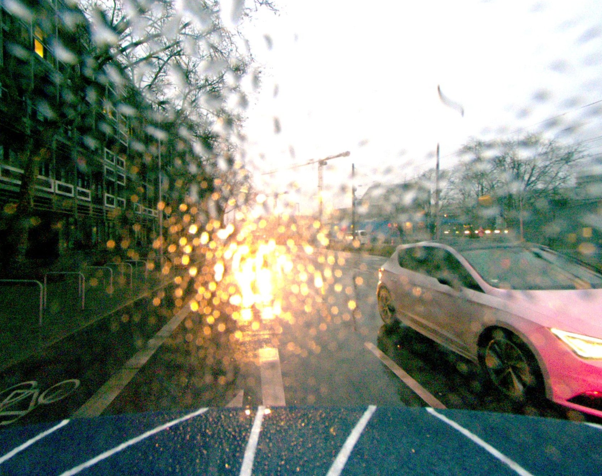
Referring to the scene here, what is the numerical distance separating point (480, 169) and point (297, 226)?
113ft

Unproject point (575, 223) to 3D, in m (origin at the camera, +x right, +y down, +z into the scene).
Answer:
(35.62, -1.89, 47.87)

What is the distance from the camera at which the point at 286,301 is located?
865 centimetres

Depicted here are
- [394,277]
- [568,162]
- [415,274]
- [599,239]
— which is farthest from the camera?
[568,162]

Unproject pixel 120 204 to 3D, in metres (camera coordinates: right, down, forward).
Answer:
(-19.21, -3.60, 32.68)

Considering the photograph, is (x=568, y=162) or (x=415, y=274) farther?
(x=568, y=162)

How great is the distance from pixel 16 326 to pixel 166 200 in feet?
160

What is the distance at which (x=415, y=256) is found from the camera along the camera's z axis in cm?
529

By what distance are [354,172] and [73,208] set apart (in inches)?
1130

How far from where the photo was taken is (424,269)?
4829 mm

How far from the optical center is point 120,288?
1068 cm

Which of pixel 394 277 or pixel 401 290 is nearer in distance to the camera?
pixel 401 290

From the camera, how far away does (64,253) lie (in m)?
22.1

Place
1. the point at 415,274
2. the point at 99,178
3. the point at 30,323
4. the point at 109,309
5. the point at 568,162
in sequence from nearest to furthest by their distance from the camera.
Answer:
the point at 415,274 < the point at 30,323 < the point at 109,309 < the point at 99,178 < the point at 568,162

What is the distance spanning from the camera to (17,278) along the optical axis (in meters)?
10.0

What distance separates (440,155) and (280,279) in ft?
38.1

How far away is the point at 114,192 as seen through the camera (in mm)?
31389

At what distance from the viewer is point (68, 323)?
6.23 meters

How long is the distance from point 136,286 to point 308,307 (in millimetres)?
7073

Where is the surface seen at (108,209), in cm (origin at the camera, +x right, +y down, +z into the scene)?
(-1712, -247, 2713)

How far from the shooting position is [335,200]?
43822 mm

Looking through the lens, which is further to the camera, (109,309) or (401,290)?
(109,309)

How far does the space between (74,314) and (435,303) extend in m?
7.48
